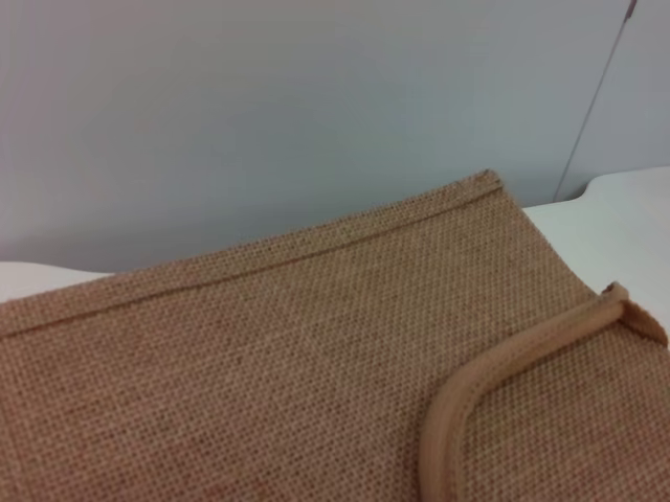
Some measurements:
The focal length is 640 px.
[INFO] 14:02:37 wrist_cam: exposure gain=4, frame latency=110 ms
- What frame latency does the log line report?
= 110 ms
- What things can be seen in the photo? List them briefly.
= brown woven fabric item, white surface, pale grey wall
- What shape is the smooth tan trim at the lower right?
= a curved strip
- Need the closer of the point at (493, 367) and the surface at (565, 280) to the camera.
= point at (493, 367)
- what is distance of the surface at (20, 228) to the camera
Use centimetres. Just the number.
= 29
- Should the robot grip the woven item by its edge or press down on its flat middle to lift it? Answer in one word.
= Edge
